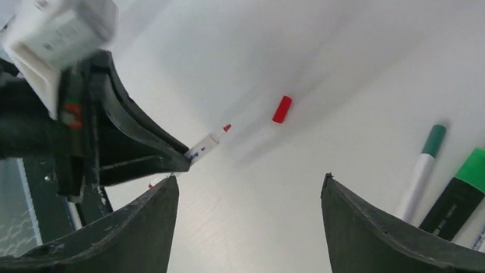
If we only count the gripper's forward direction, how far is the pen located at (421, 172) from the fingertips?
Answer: Roughly 3.6 inches.
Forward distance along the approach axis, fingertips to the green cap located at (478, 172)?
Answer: Roughly 3.0 inches ahead of the tips.
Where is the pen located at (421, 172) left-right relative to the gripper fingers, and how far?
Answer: 6.1 inches to the right.
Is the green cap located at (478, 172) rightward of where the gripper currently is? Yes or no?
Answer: Yes
